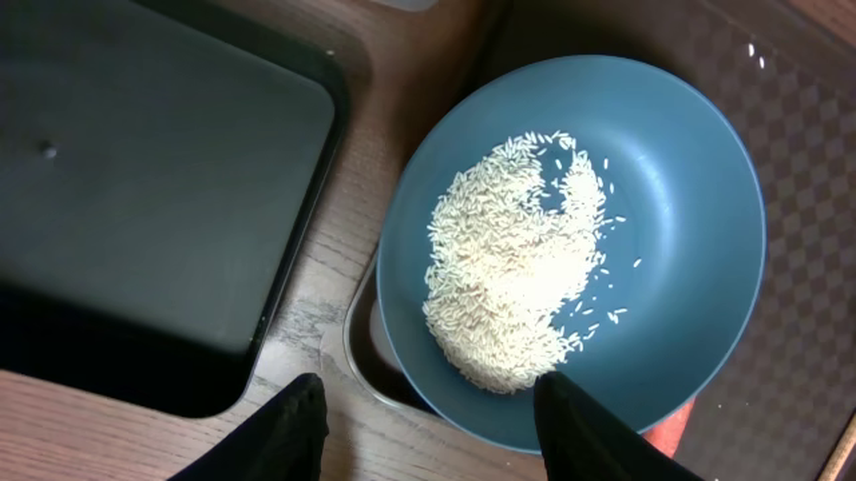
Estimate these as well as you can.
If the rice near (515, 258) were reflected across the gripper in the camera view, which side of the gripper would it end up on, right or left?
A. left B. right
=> A
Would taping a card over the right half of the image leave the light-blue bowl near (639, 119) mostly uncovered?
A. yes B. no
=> B
